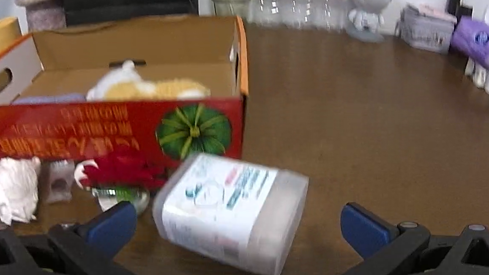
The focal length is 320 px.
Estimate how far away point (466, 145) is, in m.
0.297
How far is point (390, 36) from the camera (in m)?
0.612
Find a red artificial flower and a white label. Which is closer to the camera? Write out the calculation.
Red artificial flower: at (125, 172), depth ≈ 19.7 cm
White label: at (235, 214), depth ≈ 17.1 cm
Depths: 17.1 < 19.7
Closer: white label
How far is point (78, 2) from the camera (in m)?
0.505
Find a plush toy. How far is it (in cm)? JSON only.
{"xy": [146, 88], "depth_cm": 26.0}
